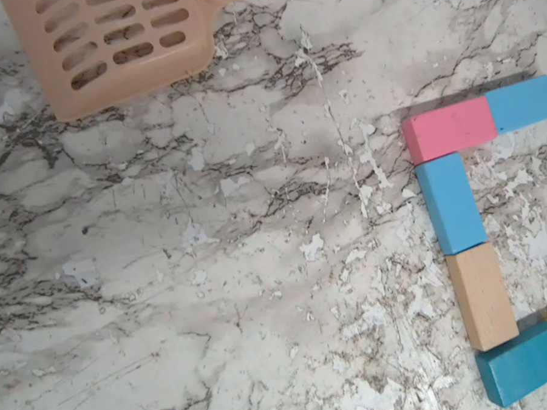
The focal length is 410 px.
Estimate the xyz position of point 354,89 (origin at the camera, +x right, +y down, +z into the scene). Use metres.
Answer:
(0.056, -0.073, 0.268)

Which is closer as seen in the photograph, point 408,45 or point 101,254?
point 101,254

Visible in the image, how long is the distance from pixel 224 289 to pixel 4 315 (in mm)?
109

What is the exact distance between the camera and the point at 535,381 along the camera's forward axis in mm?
243

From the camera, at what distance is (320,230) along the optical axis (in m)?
0.26

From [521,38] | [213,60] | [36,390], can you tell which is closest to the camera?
[36,390]

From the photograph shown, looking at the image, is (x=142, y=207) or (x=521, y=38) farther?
(x=521, y=38)

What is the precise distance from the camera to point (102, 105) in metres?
0.24

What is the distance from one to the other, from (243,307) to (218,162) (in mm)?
82

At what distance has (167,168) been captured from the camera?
0.822 ft

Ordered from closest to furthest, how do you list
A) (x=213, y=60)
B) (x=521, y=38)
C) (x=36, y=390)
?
(x=36, y=390) → (x=213, y=60) → (x=521, y=38)

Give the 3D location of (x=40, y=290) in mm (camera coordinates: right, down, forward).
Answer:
(-119, 42, 237)

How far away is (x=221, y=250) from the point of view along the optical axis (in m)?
0.25

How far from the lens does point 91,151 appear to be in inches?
9.75

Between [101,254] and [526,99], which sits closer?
[101,254]

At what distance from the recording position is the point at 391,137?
267mm

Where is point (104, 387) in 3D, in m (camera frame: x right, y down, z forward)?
(-0.086, 0.090, 0.235)

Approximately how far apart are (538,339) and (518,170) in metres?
0.11

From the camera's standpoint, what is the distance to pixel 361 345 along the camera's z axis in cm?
24.9

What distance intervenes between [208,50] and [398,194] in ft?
0.47

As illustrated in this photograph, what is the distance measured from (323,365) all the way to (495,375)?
10.9 centimetres

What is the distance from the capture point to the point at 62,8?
0.766 ft

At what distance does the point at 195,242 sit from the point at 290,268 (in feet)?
0.19
